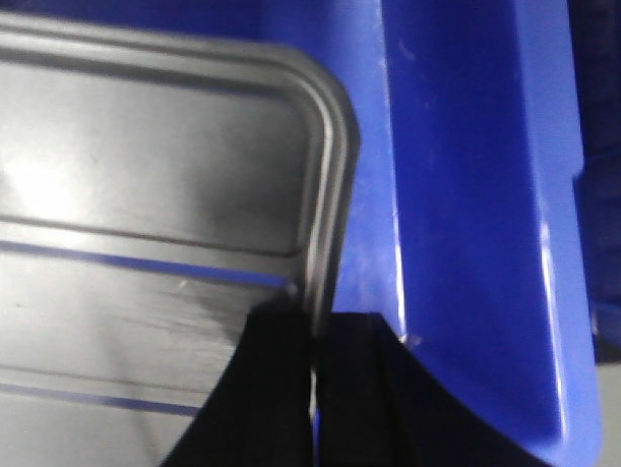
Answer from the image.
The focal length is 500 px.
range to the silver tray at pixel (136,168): 0.103 m
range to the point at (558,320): 0.187 m
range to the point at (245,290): 0.110 m
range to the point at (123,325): 0.113 m
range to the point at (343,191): 0.101 m
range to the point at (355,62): 0.318 m
